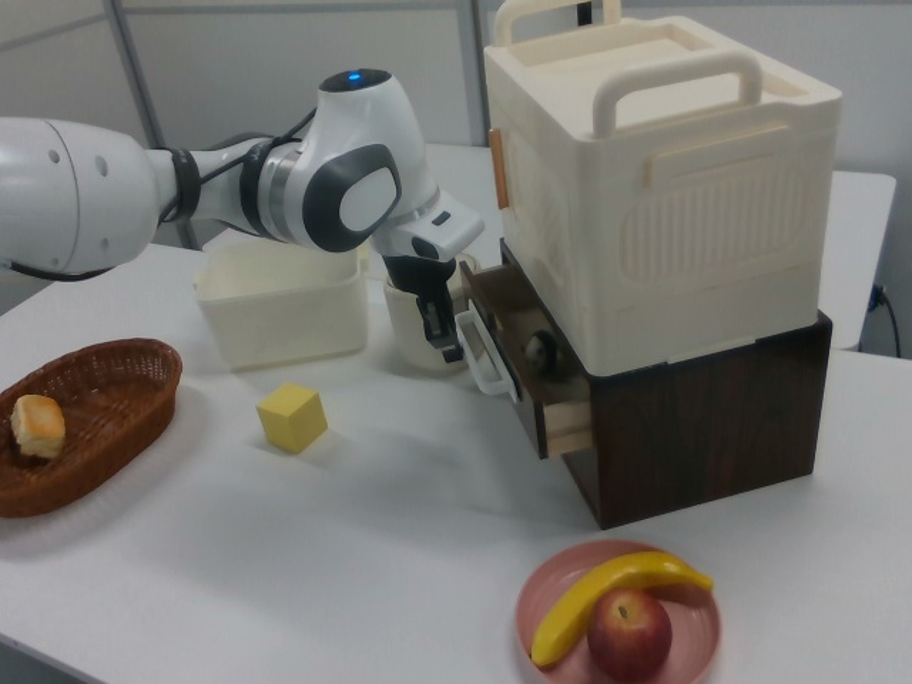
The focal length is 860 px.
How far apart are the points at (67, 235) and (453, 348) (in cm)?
50.0
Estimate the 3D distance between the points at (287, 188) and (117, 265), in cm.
18.3
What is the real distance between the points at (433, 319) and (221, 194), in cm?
25.6
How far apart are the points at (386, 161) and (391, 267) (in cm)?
15.0
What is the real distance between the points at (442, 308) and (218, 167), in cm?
27.5
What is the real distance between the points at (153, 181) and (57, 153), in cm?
7.1
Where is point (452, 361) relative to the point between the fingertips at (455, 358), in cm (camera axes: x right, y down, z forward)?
-0.3, 0.3, -1.4
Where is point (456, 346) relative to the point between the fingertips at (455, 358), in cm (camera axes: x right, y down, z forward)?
0.2, -1.4, -1.9
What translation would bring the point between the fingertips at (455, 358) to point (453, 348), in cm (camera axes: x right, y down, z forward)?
-0.2, -1.2, -2.8
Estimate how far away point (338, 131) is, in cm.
77.3
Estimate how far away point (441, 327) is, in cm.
92.8
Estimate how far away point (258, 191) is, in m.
0.789
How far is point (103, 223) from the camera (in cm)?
59.1
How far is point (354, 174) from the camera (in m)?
0.764
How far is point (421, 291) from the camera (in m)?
0.918
